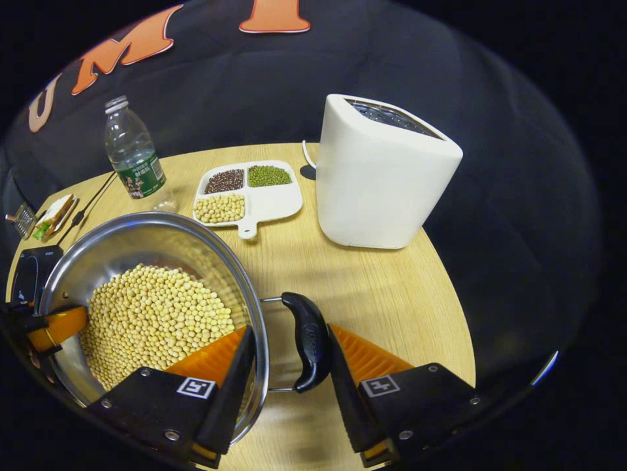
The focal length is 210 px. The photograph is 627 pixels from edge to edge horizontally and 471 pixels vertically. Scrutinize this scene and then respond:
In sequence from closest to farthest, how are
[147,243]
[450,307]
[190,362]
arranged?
[190,362]
[147,243]
[450,307]

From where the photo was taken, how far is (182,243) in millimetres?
166

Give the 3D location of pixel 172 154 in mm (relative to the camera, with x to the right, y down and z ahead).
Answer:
(-384, -264, 448)

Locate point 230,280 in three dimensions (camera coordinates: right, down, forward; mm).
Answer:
(-65, 41, 151)

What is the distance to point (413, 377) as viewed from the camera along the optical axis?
63 millimetres

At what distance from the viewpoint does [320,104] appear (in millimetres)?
438

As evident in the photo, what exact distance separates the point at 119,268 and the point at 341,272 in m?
0.267

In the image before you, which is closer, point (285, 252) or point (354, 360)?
point (354, 360)

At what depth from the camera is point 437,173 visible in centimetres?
15.9

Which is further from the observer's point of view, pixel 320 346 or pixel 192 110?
pixel 192 110

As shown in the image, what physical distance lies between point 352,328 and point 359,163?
0.172 m

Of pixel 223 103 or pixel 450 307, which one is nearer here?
pixel 450 307

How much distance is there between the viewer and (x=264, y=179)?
316 millimetres

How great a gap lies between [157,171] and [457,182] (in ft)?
2.307

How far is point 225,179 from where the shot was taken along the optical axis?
31.6 centimetres

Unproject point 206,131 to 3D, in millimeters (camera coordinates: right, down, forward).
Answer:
(-267, -312, 431)

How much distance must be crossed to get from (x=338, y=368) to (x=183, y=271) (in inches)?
7.23

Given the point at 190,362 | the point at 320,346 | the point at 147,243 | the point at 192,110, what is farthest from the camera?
the point at 192,110

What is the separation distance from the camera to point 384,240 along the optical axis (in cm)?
23.3

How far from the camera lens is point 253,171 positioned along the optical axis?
0.331 metres

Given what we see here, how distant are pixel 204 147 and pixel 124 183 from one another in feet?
1.164

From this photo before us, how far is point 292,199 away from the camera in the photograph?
0.932 ft

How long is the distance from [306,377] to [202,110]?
595mm
